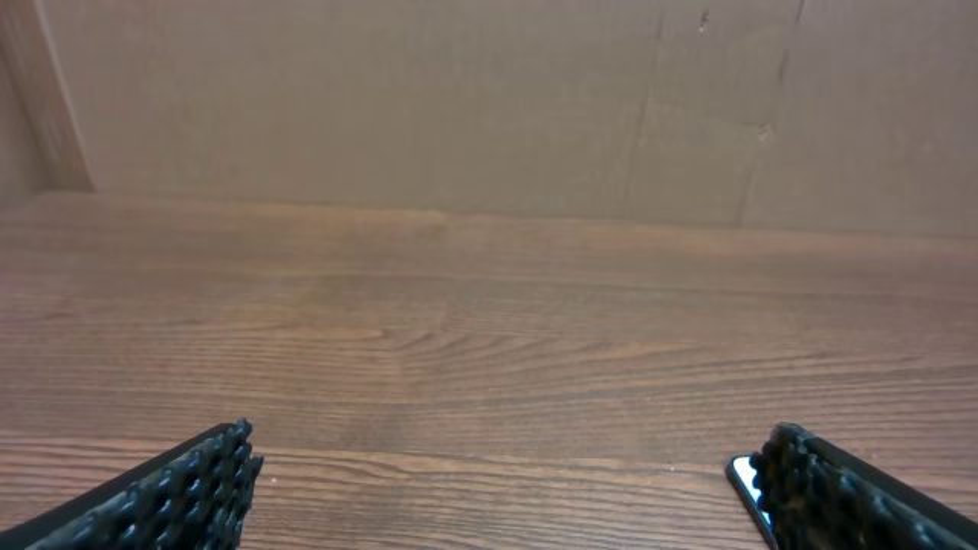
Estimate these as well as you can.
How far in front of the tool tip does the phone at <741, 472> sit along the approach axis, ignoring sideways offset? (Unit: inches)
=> 6 inches
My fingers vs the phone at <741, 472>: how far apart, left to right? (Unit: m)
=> Right by 0.15 meters
